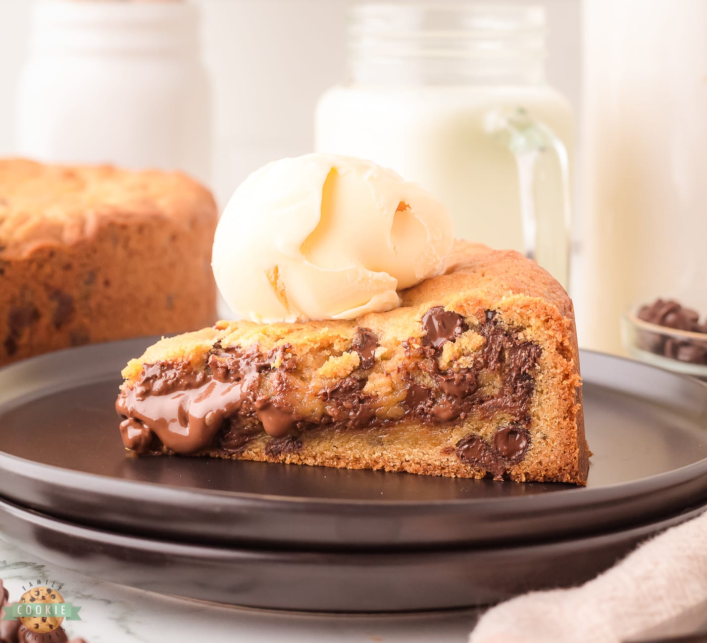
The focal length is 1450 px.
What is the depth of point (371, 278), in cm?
33.5
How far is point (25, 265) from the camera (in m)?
0.42
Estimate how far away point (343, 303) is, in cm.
33.8
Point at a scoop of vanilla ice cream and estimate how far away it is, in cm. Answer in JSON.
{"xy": [326, 239], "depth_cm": 33.6}
